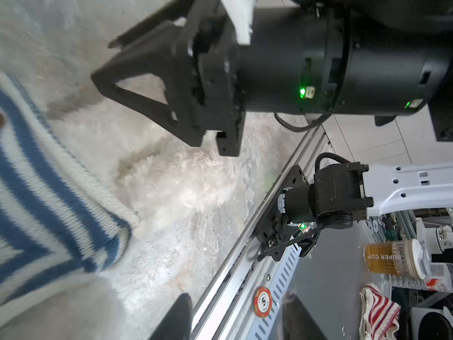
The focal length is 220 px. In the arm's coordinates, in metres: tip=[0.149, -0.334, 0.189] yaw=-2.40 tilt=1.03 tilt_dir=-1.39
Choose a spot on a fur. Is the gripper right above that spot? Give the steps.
Fur: at (177, 185)
Going straight down, the gripper lands at: (112, 282)
Offset right in the image ≈ 0.014 m
Offset up in the image ≈ 0.074 m
Image right, in the arm's axes = (cos(yaw), sin(yaw)) = (cos(-2.40), sin(-2.40)) = (-0.737, -0.675)
Image up, in the arm's axes = (-sin(yaw), cos(yaw)) = (0.675, -0.737)
Move = offset right × image right + offset up × image up = 0.014 × (-0.737, -0.675) + 0.074 × (0.675, -0.737) = (0.040, -0.064) m
Goal = tip + move = (0.149, -0.334) + (0.040, -0.064) = (0.189, -0.398) m
Length of the move = √(0.040² + (-0.064)²) = 0.075 m
Lined up (within 0.02 m)? 0.075 ≥ 0.02, so no
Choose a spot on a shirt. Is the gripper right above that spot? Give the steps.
Shirt: at (16, 206)
Going straight down, the gripper lands at: (112, 282)
Offset right in the image ≈ -0.080 m
Offset up in the image ≈ 0.044 m
Image right, in the arm's axes = (cos(yaw), sin(yaw)) = (cos(-2.40), sin(-2.40)) = (-0.737, -0.675)
Image up, in the arm's axes = (-sin(yaw), cos(yaw)) = (0.675, -0.737)
Move = offset right × image right + offset up × image up = -0.080 × (-0.737, -0.675) + 0.044 × (0.675, -0.737) = (0.089, 0.022) m
Goal = tip + move = (0.149, -0.334) + (0.089, 0.022) = (0.238, -0.312) m
Length of the move = √(0.089² + 0.022²) = 0.092 m
Lined up (within 0.02 m)? 0.092 ≥ 0.02, so no
